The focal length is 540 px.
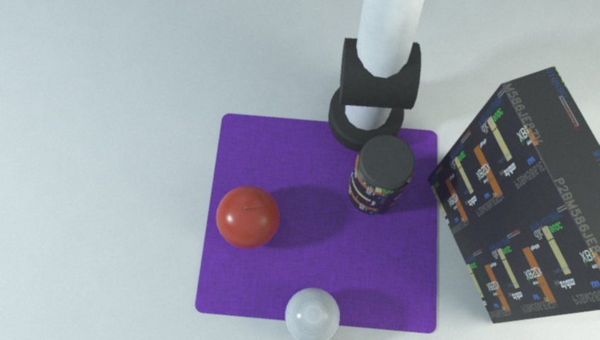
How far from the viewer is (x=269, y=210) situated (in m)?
0.67

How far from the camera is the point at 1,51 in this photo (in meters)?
0.81

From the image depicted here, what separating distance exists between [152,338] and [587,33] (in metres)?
0.78

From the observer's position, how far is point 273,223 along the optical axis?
67.2 cm

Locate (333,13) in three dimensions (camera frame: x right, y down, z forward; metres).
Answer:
(0.052, -0.243, 0.837)

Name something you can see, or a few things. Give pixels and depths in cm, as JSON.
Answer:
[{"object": "jar", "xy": [381, 174], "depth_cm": 61.5}, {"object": "ball", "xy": [312, 315], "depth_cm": 62.7}, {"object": "box", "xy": [526, 201], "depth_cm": 50.7}]

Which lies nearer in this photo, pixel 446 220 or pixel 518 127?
pixel 518 127

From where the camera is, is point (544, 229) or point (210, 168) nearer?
point (544, 229)

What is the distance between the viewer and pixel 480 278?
682 millimetres

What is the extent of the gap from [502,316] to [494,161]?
0.731 ft

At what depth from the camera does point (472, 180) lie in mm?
607

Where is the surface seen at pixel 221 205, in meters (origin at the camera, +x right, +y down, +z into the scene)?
(-0.099, 0.045, 0.674)

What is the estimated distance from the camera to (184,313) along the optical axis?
2.272 ft

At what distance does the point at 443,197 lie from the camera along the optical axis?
0.71 m

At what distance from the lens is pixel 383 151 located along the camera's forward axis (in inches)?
24.54

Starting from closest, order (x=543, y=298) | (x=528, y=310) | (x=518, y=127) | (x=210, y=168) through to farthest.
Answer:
(x=518, y=127), (x=543, y=298), (x=528, y=310), (x=210, y=168)

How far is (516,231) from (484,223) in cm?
6.9

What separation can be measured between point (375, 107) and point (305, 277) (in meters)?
0.24
